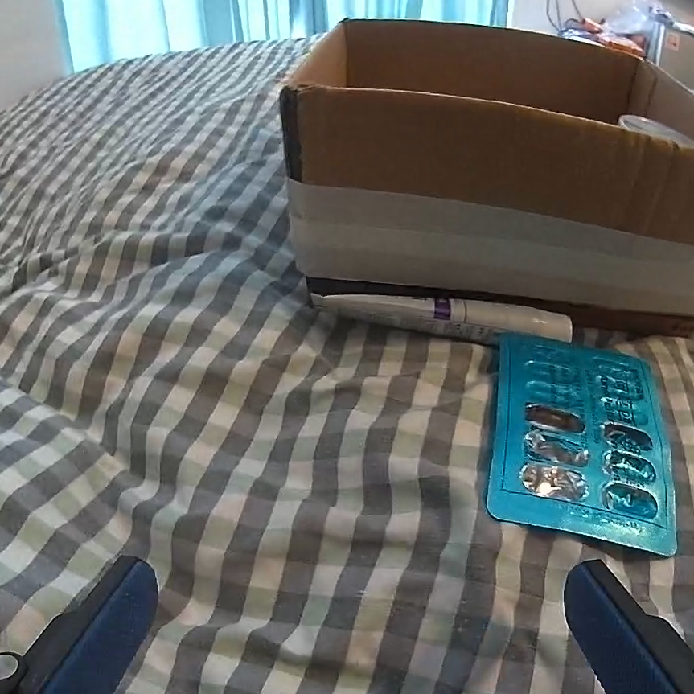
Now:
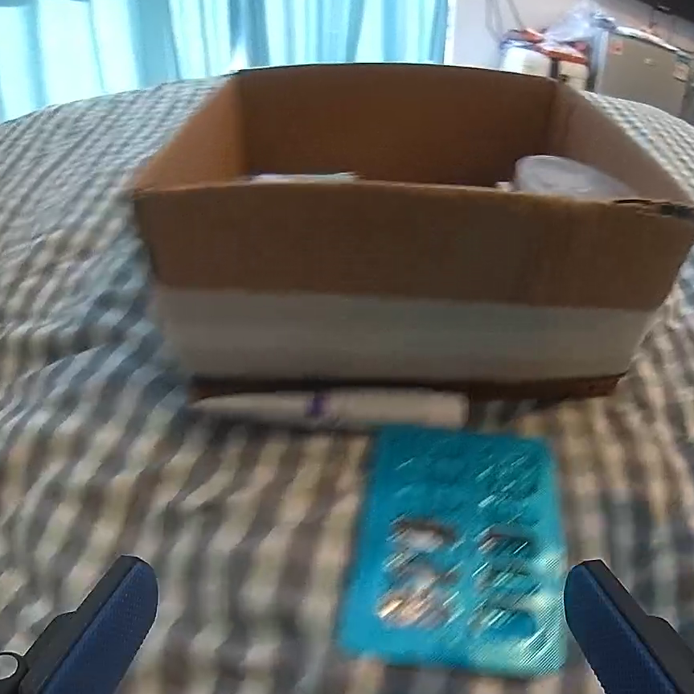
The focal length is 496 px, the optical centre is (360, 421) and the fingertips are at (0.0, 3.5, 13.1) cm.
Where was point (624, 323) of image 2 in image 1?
out of view
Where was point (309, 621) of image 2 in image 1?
[453, 489]
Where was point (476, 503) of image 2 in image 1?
[595, 400]
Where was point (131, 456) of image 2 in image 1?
[253, 345]
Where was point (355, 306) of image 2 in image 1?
[485, 217]
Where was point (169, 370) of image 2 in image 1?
[283, 278]
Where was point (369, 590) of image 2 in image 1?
[511, 462]
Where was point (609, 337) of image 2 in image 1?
out of view
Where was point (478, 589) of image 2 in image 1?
[605, 470]
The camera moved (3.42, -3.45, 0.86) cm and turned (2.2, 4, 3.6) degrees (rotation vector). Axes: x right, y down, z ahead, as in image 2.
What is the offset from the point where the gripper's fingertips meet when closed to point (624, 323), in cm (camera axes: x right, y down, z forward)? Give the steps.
Same point in image 1: out of view, so can't triangulate
Depth ≈ 18.7 cm
Right of the camera ≈ 11.3 cm
Down from the camera ≈ -4.2 cm
From the fingertips = (right, down, depth) − fingertips = (11.3, -4.2, 18.7) − (0.0, 3.5, 13.1) = (11.3, -7.7, 5.6) cm
Between the fingers? no
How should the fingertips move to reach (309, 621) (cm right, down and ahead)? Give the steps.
Same point in image 1: (453, 489)
Lens distortion: too large to triangulate
Depth ≈ 13.9 cm
Right of the camera ≈ -1.5 cm
Down from the camera ≈ 6.0 cm
From the fingertips = (right, down, depth) − fingertips = (-1.5, 6.0, 13.9) − (0.0, 3.5, 13.1) = (-1.5, 2.5, 0.8) cm
Between the fingers? no
